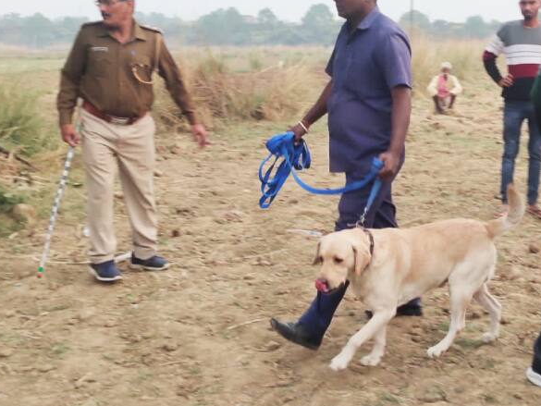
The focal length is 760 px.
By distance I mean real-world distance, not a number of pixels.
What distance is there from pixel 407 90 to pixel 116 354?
7.31 ft

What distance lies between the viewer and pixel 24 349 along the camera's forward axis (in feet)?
14.7

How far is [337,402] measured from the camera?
12.4 ft

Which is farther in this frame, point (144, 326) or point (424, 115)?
point (424, 115)

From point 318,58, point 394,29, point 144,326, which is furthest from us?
point 318,58

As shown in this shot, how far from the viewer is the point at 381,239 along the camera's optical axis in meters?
3.99

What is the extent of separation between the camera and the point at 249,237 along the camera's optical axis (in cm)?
657

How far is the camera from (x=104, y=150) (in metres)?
5.21

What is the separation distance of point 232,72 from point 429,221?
6556mm

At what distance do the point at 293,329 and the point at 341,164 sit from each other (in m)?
0.97

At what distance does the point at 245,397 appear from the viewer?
12.9 ft

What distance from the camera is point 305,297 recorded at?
5.21 meters

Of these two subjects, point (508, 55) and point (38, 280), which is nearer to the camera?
point (38, 280)

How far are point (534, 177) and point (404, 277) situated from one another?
3.41 meters

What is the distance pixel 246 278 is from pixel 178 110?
6181 millimetres

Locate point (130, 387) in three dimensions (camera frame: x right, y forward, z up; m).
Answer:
(-0.74, 4.04, -0.98)

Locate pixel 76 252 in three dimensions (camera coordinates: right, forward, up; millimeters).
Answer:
(-1566, 6117, -395)

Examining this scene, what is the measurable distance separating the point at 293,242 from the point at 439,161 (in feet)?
12.9

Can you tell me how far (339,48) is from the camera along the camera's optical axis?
4218mm

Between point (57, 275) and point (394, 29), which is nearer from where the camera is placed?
point (394, 29)

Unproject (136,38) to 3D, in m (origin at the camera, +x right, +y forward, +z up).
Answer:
(-0.92, 5.16, 1.13)

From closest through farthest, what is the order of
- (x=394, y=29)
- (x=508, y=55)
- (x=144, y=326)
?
(x=394, y=29) < (x=144, y=326) < (x=508, y=55)

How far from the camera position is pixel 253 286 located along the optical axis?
5456 mm
